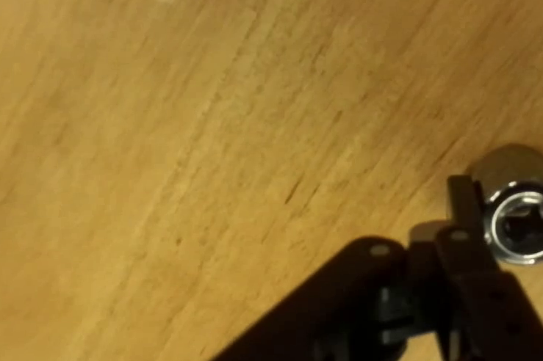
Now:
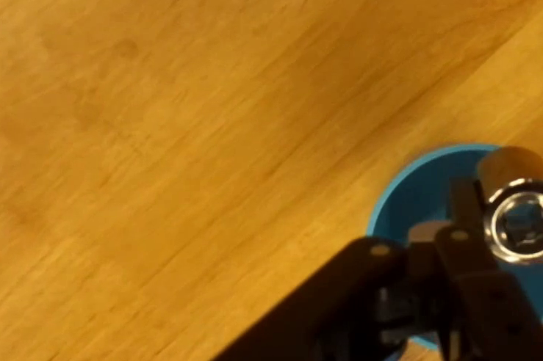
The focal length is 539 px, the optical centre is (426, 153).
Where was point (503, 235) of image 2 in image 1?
moved
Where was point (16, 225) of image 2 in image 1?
out of view
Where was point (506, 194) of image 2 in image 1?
moved
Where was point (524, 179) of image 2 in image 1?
moved
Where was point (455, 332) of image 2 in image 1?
on the gripper
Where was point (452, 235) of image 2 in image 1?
on the gripper
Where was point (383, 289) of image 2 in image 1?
on the gripper
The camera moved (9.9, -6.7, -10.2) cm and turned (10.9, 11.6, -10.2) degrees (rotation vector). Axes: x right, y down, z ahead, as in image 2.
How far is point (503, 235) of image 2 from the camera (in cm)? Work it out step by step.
In image 1: it moved, so can't triangulate
Depth by eye ≈ 15.8 cm
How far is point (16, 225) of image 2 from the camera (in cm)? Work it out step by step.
In image 1: out of view, so can't triangulate
Depth by eye ≈ 25.4 cm
